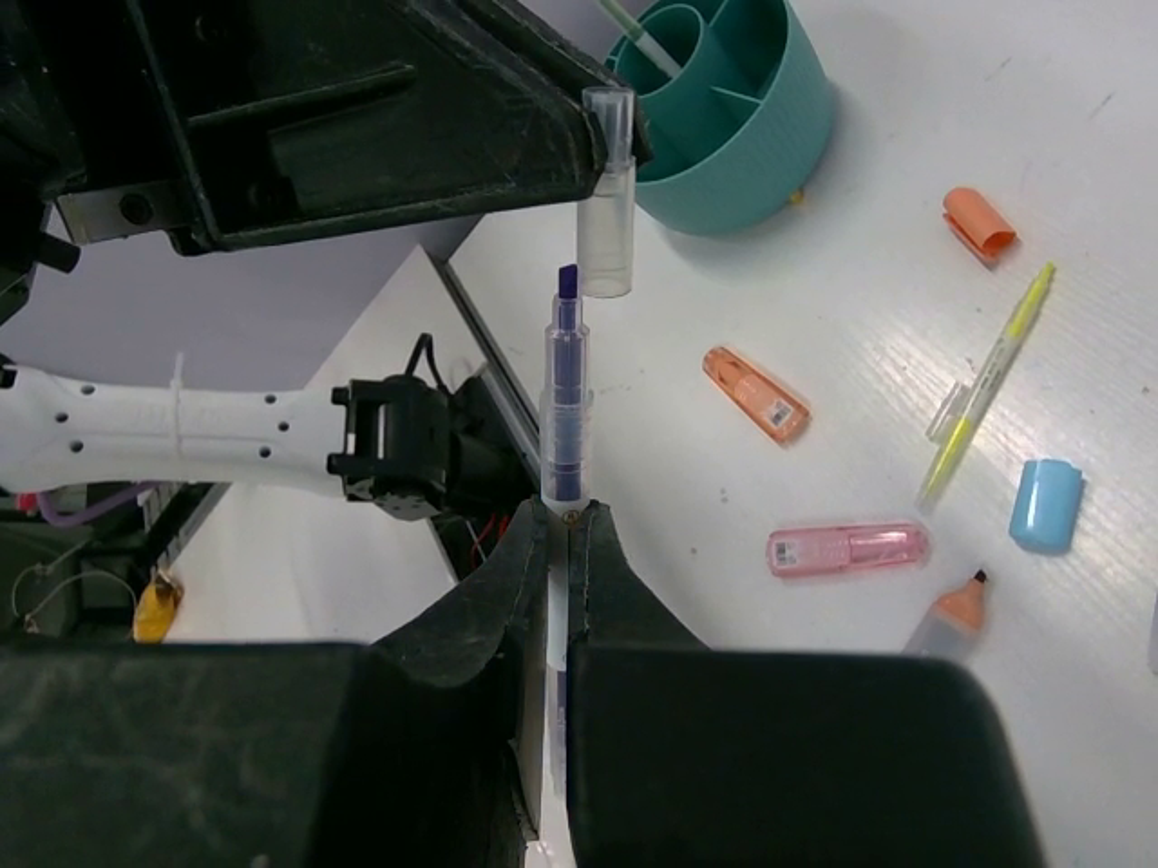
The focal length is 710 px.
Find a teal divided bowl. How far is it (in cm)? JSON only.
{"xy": [742, 125], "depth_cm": 39.7}
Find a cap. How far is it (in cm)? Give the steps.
Pixel: (1046, 505)
Opposite edges: (1035, 552), (1057, 461)
Apparent size = √((1057 − 1035)² + (552 − 461)²) = 94 px
Physical size ≈ 4.5 cm
Distance = focal length × physical size / apparent size = 710 × 4.5 / 94 = 34.0 cm
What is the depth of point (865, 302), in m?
0.427
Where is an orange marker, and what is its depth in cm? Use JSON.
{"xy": [769, 405], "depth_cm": 43.4}
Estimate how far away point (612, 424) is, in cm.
52.3
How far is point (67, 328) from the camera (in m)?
0.642
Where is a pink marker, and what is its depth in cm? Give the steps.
Pixel: (802, 552)
Opposite edges: (767, 556), (929, 542)
Apparent size = √((929 − 767)² + (556 − 542)²) = 163 px
Physical size ≈ 8.6 cm
Distance = focal length × physical size / apparent size = 710 × 8.6 / 163 = 37.5 cm
